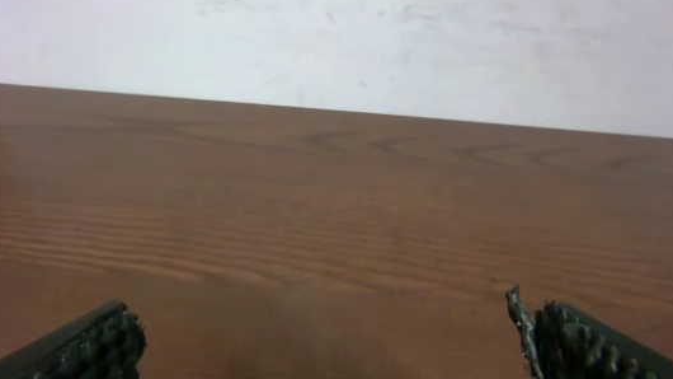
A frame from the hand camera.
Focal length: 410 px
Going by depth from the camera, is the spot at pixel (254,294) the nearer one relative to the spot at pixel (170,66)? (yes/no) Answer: Yes
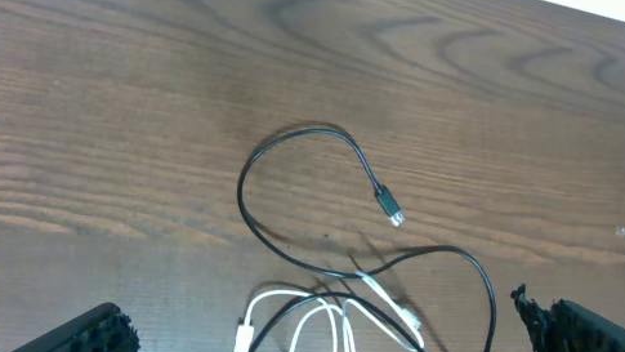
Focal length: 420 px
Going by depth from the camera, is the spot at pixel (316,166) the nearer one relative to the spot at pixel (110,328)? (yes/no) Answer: No
